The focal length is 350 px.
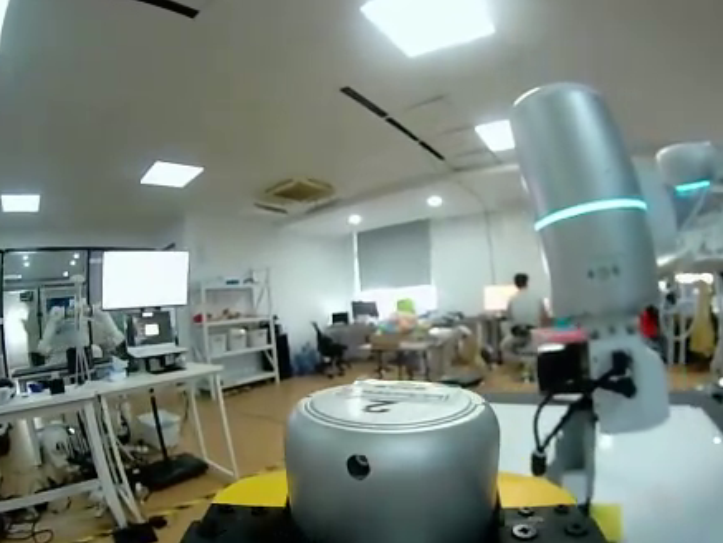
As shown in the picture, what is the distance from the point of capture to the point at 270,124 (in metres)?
2.859

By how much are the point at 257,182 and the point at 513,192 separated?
11.257 ft

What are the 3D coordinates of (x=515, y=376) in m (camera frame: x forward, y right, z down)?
(4.080, 1.988, 1.333)

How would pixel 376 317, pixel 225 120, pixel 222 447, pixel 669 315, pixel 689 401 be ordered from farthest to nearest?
pixel 376 317, pixel 669 315, pixel 225 120, pixel 222 447, pixel 689 401

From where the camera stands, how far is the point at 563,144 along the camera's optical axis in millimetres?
216

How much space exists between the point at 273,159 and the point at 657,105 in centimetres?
379.3

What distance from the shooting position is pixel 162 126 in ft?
8.211

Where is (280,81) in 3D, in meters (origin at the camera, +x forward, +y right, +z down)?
(2.267, -0.618, -1.404)

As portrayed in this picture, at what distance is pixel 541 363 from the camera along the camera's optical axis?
24.3cm

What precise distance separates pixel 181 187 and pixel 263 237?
191.6 cm

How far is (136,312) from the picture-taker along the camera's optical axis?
75.19 inches

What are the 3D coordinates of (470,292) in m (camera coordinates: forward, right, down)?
(5.274, 1.695, 0.303)

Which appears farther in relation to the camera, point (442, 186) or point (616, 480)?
point (442, 186)

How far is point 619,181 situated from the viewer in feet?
0.646

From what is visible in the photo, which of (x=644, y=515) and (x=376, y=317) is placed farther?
(x=376, y=317)

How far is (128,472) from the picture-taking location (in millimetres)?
1701

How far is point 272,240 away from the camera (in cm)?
570.7

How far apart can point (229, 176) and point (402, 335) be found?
2.823 metres

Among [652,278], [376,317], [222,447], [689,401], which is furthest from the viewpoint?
[376,317]

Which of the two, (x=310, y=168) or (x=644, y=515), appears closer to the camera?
(x=644, y=515)

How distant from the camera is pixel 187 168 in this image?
10.916 ft

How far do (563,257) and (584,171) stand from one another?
6.7 cm

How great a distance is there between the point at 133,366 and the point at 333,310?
4.610 meters
